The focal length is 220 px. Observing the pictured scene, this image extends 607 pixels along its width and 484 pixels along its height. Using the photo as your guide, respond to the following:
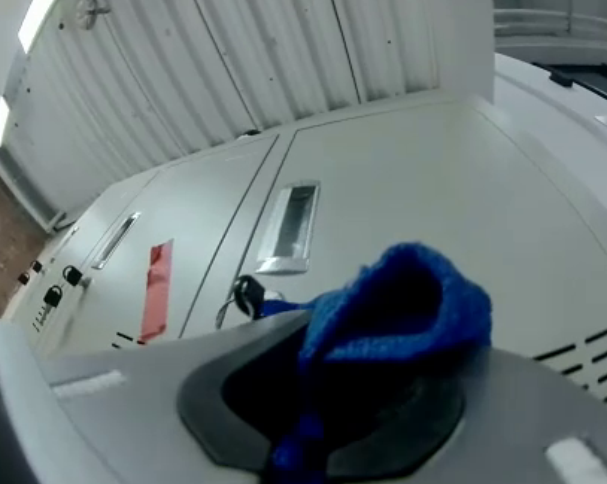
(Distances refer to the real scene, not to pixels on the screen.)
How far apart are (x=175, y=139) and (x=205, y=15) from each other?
96.2cm

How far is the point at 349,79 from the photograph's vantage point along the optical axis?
107.8cm

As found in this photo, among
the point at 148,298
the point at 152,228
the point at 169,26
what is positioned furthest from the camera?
the point at 169,26

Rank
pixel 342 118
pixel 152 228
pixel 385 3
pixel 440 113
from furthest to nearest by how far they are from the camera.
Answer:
1. pixel 385 3
2. pixel 342 118
3. pixel 152 228
4. pixel 440 113

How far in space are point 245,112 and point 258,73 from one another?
0.282 meters

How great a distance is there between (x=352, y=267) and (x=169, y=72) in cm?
179.2

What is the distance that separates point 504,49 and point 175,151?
4052mm

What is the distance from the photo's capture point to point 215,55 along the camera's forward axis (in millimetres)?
1052

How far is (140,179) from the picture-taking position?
17.73 inches

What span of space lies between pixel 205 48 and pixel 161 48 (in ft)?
1.099

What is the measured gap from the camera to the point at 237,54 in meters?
1.042

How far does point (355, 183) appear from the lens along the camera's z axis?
19.3 centimetres

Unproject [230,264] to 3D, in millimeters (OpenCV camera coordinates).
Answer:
(-59, 19, 182)

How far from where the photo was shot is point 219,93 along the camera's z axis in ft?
4.093

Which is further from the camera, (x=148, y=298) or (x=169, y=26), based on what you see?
(x=169, y=26)

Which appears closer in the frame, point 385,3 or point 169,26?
point 385,3

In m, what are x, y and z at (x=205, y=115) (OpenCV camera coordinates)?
(-0.724, -0.875, 1.390)

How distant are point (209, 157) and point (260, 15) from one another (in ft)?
3.879

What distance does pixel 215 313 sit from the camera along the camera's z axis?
15.6 centimetres

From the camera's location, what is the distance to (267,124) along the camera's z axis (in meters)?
1.396

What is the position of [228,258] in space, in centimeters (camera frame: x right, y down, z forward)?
(-6.2, 1.5, 18.8)

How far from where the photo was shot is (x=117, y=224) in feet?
1.096

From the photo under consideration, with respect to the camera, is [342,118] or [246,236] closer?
[246,236]
